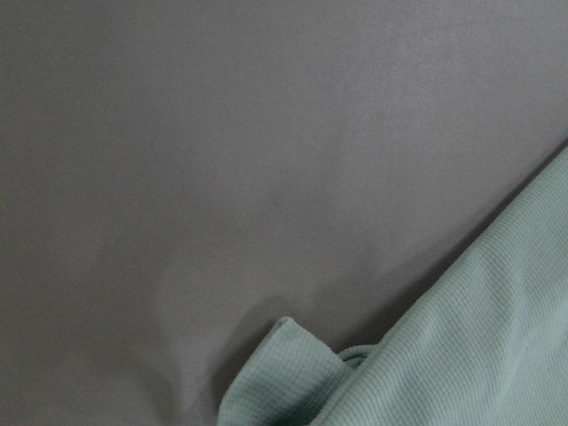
Prompt: What distance separates point (136, 91) from point (529, 311) (centimeters)?
Response: approx 18.4 cm

Prompt: Which is nearest the camera out of point (529, 311) and point (136, 91)?
Response: Closer: point (136, 91)

Prompt: distance from camera to point (24, 238) (centimeters)?
Response: It's roughly 13.5 cm from the lens.

Prompt: What's the z-distance of point (112, 295) from the camera (centimeters)?
Response: Close to 14.3 cm.

